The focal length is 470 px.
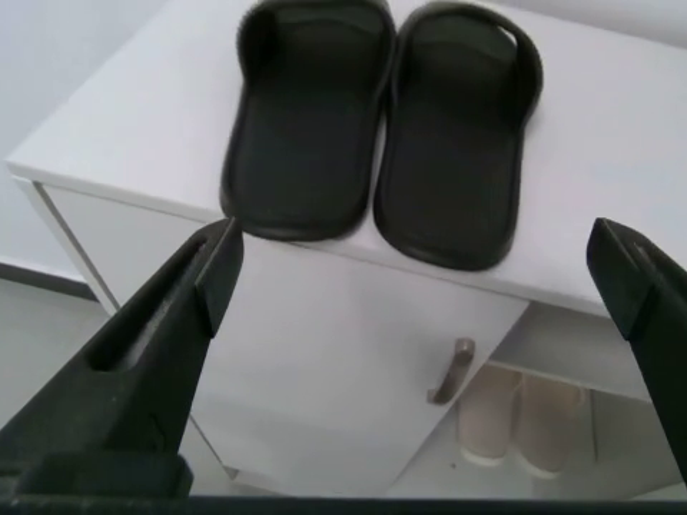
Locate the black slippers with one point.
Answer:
(444, 158)

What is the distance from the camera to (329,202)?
27.2cm

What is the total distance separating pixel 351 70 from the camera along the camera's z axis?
32.1 centimetres

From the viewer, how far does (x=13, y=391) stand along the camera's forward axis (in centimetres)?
101.1

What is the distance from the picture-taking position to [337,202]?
0.272 metres

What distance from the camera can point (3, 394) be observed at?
1007mm
